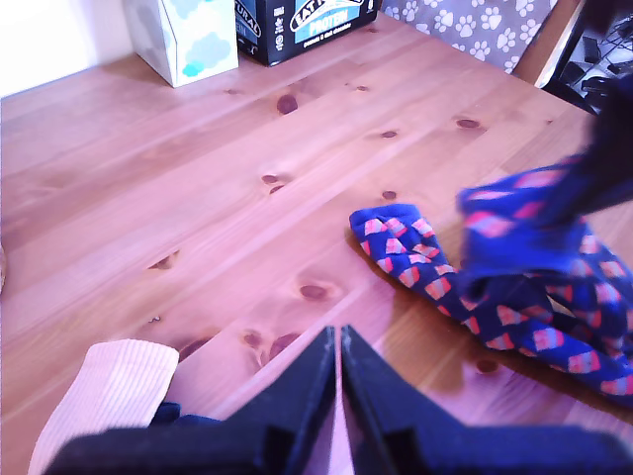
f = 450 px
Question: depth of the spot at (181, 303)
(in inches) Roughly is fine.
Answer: It's 15 in away.

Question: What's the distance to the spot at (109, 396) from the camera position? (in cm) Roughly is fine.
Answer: The depth is 29 cm.

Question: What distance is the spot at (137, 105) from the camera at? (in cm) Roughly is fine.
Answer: Depth: 54 cm.

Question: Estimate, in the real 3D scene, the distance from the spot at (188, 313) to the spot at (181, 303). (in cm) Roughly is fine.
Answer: It's about 1 cm.

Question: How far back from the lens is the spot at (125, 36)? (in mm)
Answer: It's 598 mm away.

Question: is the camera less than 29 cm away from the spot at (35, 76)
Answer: No.

